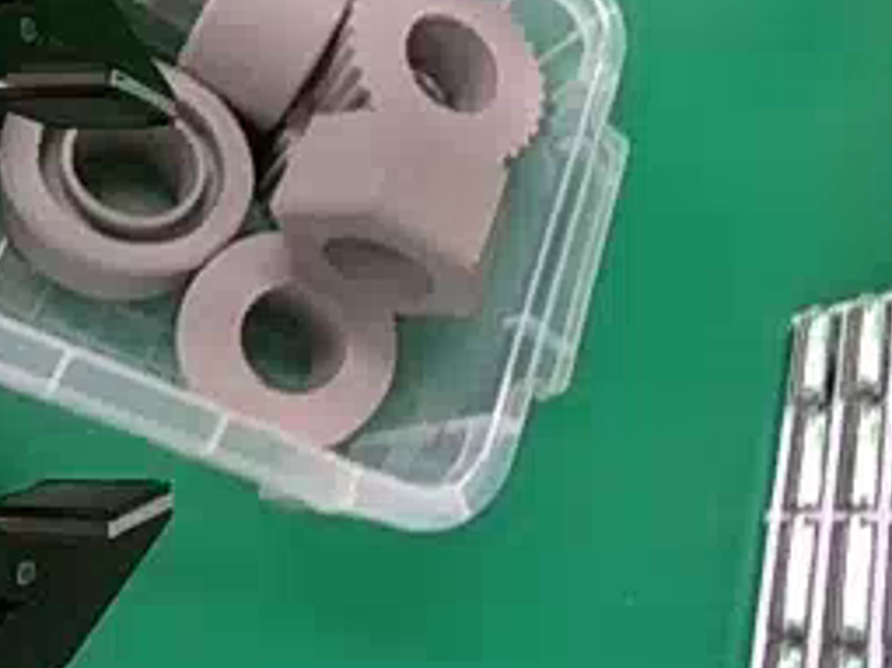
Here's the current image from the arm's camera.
Quick one: depth of the toothed gear? Reply in plain English. Answer: Looking through the camera, the toothed gear is about 39.0 cm away.
What distance separates the gray hex nut located at 386,204 from the camera? Reply in plain English. Answer: The distance from the camera to the gray hex nut located at 386,204 comes out to 27.7 cm.
4 cm of clearance, enough for the gray hex nut located at 386,204? Answer: No
